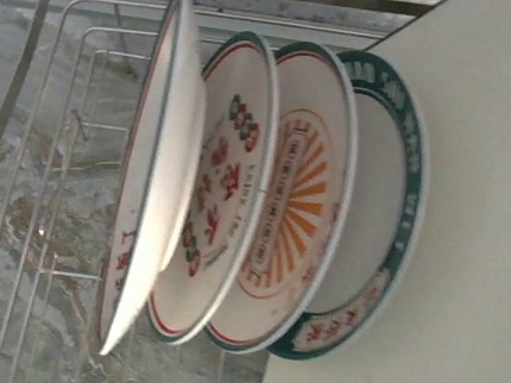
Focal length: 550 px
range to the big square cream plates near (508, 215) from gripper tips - 174 mm
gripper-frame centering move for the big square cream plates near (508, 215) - 110 mm to the right and 52 mm down
